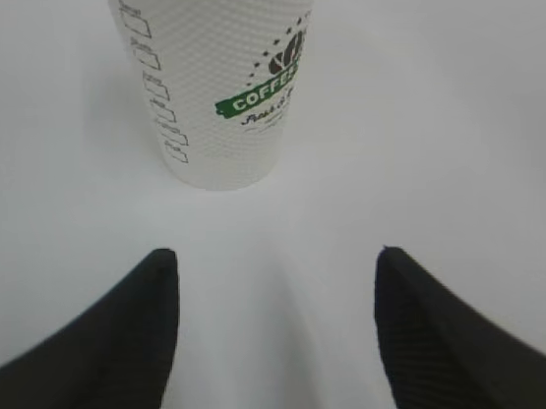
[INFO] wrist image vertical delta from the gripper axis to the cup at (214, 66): Up: 1.7 inches
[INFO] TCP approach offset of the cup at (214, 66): 2.2 inches
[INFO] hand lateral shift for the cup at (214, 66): Left: 0.8 inches
